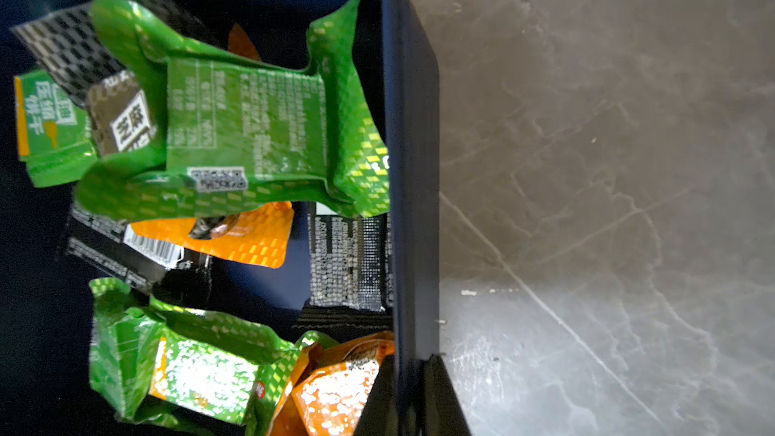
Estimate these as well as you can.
Please estimate how far the green cookie packet seen at (173, 356) lies ahead of the gripper tips along its pointing axis. [metres] roughly 0.025m
Please estimate how far the QR code seen at (221, 178) lies ahead of the gripper tips along its pointing axis. [metres] roughly 0.023m
Please estimate how far the black checkered cookie packet seen at (59, 37) lies ahead of the gripper tips along its pointing axis. [metres] roughly 0.047m
In this picture, the QR code seen at (221, 178) is left of the gripper or right? left
For alignment with the green cookie packet seen at (173, 356), is a rightward move of the end effector required? Write 1 for yes and 0 for no. 0
Give me the side offset to the black checkered cookie packet seen at (59, 37), measured from the fingertips. [metres] left 0.113m
